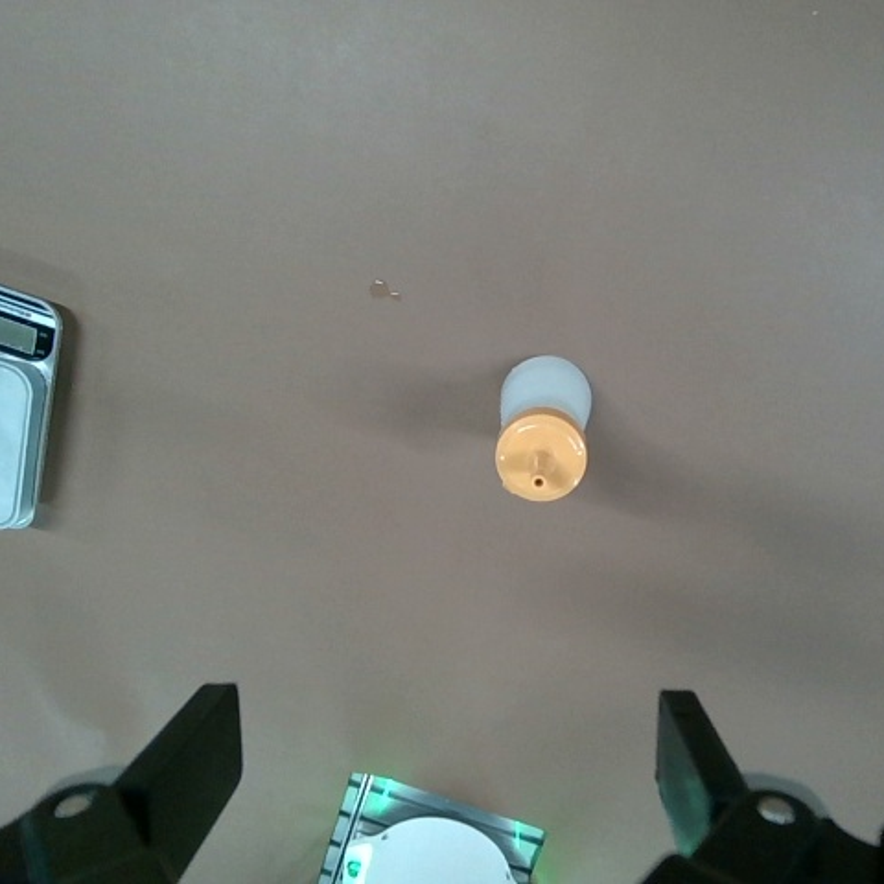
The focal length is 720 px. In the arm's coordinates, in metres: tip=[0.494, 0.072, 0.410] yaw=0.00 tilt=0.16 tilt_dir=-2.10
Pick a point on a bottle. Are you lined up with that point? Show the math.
Bottle: pixel (546, 431)
Going straight down, the gripper lands at: (515, 436)
Error right in the picture: about 0.017 m
Error up in the picture: about 0.003 m
Picture right, in the arm's axes = (cos(yaw), sin(yaw)) = (cos(0.00), sin(0.00)) = (1.000, 0.000)
Picture up, in the arm's axes = (-sin(yaw), cos(yaw)) = (0.000, 1.000)
Move = error right * picture right + error up * picture up = 0.017 * (1.000, 0.000) + 0.003 * (0.000, 1.000) = (0.017, 0.003) m
Target = tip + move = (0.494, 0.072) + (0.017, 0.003) = (0.511, 0.075) m
Distance to move = sqrt(0.017^2 + 0.003^2) = 0.017 m
Lined up (within 0.02 m)? 0.017 < 0.02, so yes
